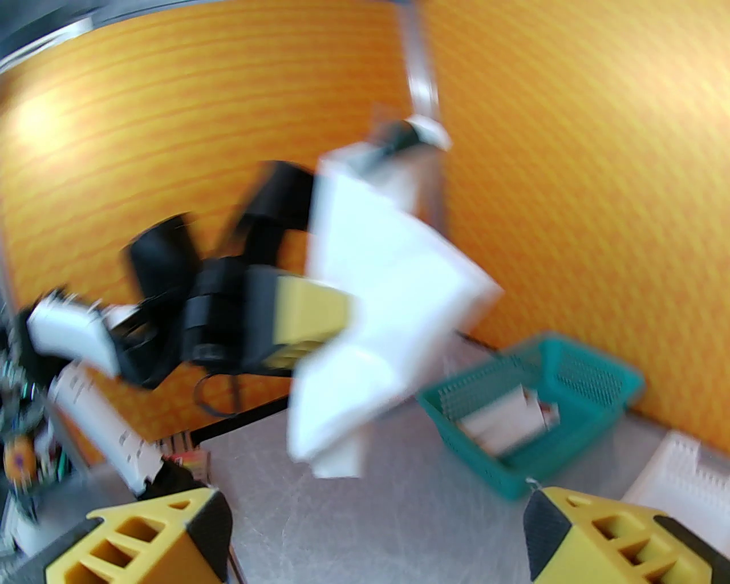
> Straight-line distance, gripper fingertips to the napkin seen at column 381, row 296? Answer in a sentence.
The separation between the fingertips and the napkin seen at column 381, row 296 measures 10.2 centimeters.
